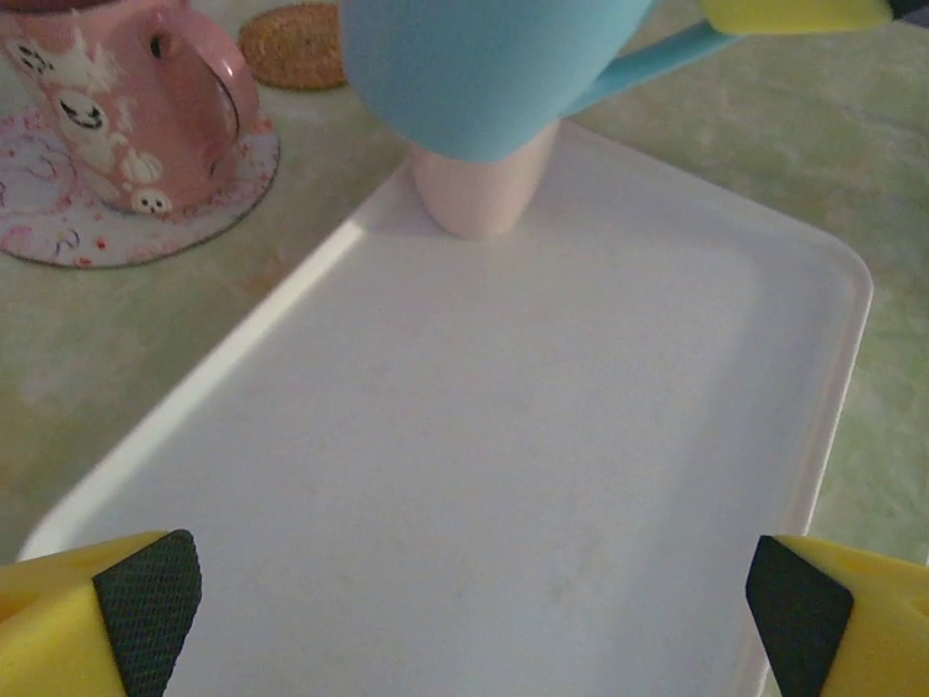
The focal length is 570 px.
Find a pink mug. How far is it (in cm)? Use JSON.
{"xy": [140, 83], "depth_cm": 26.1}
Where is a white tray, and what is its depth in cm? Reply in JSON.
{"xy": [491, 468], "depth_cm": 26.1}
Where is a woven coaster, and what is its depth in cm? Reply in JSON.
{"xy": [288, 44], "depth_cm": 42.0}
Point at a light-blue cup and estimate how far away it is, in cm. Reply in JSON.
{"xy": [466, 76], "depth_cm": 14.0}
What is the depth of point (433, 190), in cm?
30.4
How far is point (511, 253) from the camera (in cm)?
32.9
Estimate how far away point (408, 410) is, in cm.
27.4
